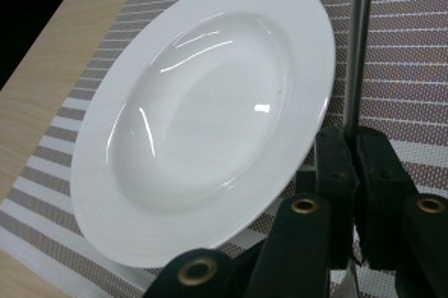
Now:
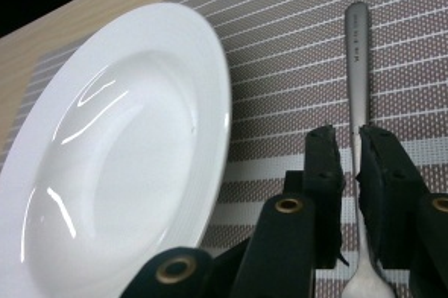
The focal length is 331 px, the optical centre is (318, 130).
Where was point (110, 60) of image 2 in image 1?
[215, 12]
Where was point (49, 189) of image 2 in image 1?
[140, 109]
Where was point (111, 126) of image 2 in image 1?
[199, 71]
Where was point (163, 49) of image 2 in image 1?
[269, 16]
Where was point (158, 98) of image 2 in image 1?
[250, 57]
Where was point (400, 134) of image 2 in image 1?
out of view
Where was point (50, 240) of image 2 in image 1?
[132, 154]
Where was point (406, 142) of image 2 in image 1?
out of view
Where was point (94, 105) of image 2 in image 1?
[189, 48]
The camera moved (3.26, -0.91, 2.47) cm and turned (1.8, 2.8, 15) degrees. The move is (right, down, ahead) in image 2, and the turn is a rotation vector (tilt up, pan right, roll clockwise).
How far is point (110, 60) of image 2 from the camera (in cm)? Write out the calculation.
Same point in image 1: (215, 12)
Lens distortion: small
Corrected for the turn = (215, 12) rotated by (-1.8, -2.8, -15) degrees = (172, 54)
Shift in x = 172 − 110 = 62 px
Pixels from centre = 172 − 318 = -146 px
Depth = (focal length × move right − pixels from centre × move ahead) / shift = (331 × 3.26 − (-146) × 2.47) / 62 = (1079.06 − (-360.62)) / 62 = 1439.68 / 62 = 23.2 cm
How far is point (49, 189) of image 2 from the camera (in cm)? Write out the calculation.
Same point in image 1: (140, 109)
Lens distortion: small
Corrected for the turn = (140, 109) rotated by (-1.8, -2.8, -15) degrees = (121, 169)
Shift in x = 121 − 49 = 72 px
Pixels from centre = 121 − 318 = -197 px
Depth = (focal length × move right − pixels from centre × move ahead) / shift = (331 × 3.26 − (-197) × 2.47) / 72 = (1079.06 − (-486.59)) / 72 = 1565.65 / 72 = 21.7 cm
